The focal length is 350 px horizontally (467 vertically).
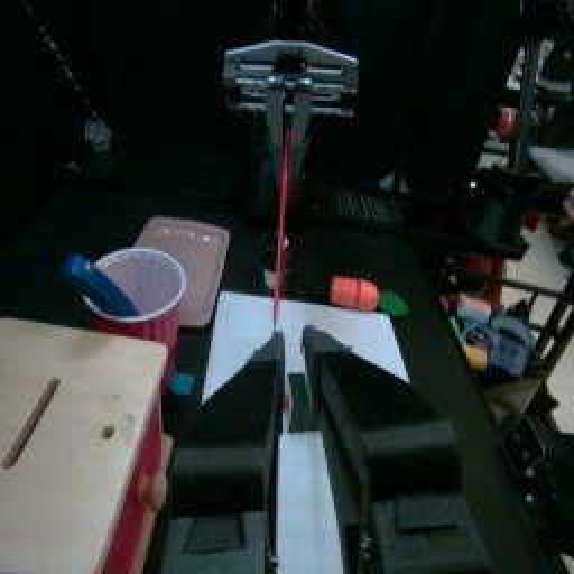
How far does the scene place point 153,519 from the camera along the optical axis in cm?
29.9

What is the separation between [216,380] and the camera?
409mm

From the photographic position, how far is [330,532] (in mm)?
321

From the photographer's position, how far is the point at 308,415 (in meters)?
0.371
